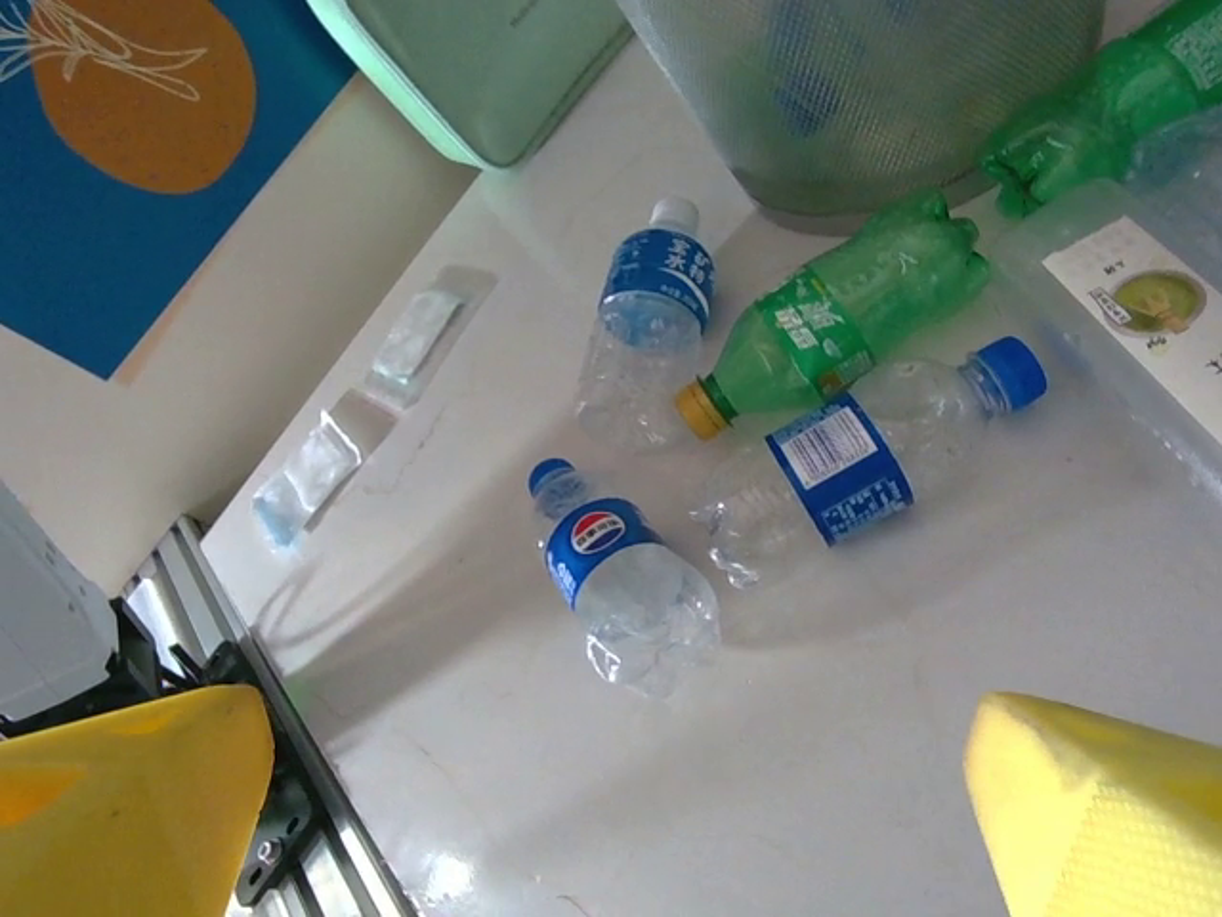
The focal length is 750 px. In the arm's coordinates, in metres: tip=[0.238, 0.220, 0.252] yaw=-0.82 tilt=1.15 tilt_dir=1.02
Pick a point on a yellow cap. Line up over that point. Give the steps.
Yellow cap: at (701, 409)
Going straight down, the gripper lands at: (963, 885)
Offset right in the image ~ -0.067 m
Offset up in the image ~ 0.213 m
Image right, in the arm's axes = (cos(yaw), sin(yaw)) = (cos(-0.82), sin(-0.82)) = (0.682, -0.731)
Image up, in the arm's axes = (-sin(yaw), cos(yaw)) = (0.731, 0.682)
Move = offset right * image right + offset up * image up = -0.067 * (0.682, -0.731) + 0.213 * (0.731, 0.682) = (0.110, 0.194) m
New position = tip + move = (0.238, 0.220) + (0.110, 0.194) = (0.348, 0.414) m
Length of the move = sqrt(0.110**2 + 0.194**2) = 0.223 m
Lined up before moving (within 0.02 m)? 0.223 >= 0.02, so no
